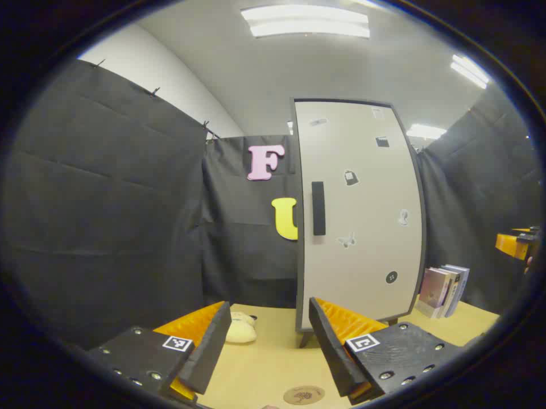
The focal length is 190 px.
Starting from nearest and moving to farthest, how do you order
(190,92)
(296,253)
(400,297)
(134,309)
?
(400,297) < (134,309) < (296,253) < (190,92)

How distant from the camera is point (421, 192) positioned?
425 millimetres

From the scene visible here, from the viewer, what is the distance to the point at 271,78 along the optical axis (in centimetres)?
224.6

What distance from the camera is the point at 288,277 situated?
108.1 centimetres

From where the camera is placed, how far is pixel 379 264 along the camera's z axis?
17.01 inches

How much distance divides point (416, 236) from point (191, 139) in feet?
5.40

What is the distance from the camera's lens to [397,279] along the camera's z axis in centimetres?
40.7

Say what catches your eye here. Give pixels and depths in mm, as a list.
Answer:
- shut cabinet door (358, 216): 470 mm

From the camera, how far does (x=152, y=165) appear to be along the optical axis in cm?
95.0

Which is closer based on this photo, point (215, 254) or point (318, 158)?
point (318, 158)

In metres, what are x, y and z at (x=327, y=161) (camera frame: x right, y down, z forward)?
(0.162, -0.145, 0.512)

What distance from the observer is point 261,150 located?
5.206 feet

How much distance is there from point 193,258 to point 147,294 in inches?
18.32

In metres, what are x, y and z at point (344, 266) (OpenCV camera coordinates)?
(0.201, 0.195, 0.452)

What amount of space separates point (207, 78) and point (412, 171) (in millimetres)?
3210

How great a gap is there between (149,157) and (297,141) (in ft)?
3.12

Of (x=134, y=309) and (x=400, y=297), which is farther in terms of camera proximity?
(x=134, y=309)

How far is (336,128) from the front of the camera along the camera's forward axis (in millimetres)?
523
